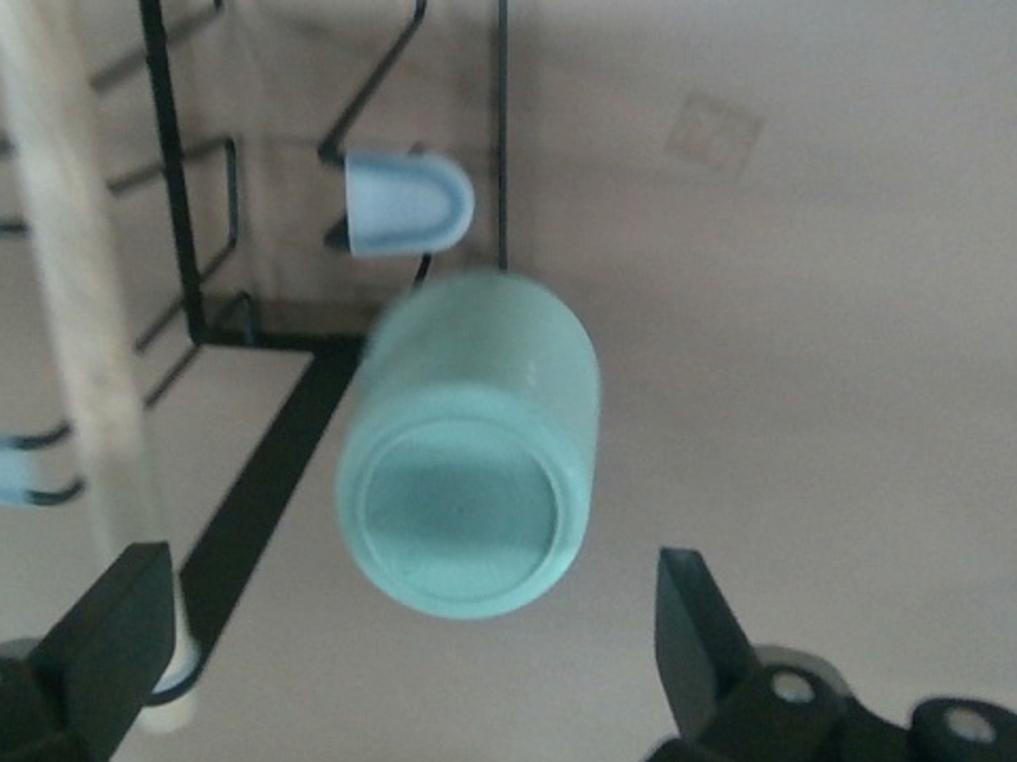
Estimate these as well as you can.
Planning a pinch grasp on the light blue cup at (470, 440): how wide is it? Maybe 5.7 centimetres.
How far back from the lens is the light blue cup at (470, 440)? It's roughly 18.2 centimetres from the lens.
